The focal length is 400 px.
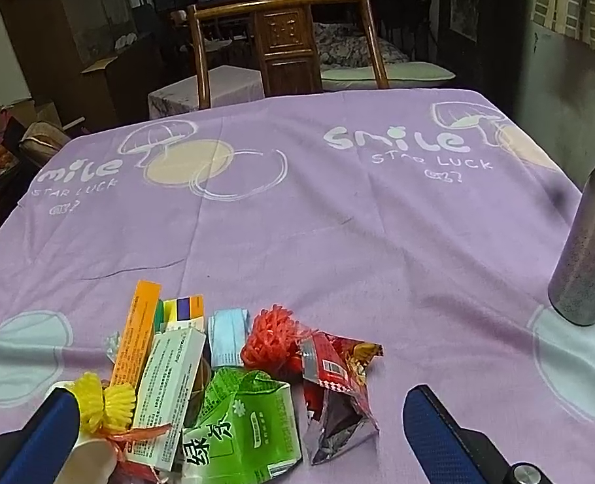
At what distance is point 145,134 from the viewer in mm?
780

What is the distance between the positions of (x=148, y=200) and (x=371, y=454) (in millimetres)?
468

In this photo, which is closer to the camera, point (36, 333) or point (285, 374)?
point (285, 374)

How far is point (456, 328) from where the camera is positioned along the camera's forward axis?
347 millimetres

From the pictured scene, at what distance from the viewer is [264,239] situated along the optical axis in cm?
46.9

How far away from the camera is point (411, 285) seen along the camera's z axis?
1.280ft

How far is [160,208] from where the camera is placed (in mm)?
547

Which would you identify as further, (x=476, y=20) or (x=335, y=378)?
(x=476, y=20)

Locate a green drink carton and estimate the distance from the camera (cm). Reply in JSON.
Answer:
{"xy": [241, 437], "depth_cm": 23.6}

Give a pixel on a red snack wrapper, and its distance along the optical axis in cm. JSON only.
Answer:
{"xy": [336, 388], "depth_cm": 24.0}

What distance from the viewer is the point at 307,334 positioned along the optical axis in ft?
1.003

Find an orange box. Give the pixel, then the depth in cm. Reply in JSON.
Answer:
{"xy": [136, 339], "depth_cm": 28.9}

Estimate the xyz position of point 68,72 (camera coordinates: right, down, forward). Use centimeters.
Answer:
(-131.2, -105.4, 197.3)

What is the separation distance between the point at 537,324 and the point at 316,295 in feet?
0.733

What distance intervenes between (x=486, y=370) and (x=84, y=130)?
209.4 cm

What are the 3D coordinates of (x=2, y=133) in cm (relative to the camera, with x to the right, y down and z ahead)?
(-118.9, -48.8, 129.9)

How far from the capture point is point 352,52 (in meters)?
2.479

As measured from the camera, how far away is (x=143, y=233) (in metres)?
0.508

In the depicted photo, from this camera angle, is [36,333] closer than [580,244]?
No

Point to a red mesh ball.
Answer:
(271,343)

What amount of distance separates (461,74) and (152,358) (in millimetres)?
1984
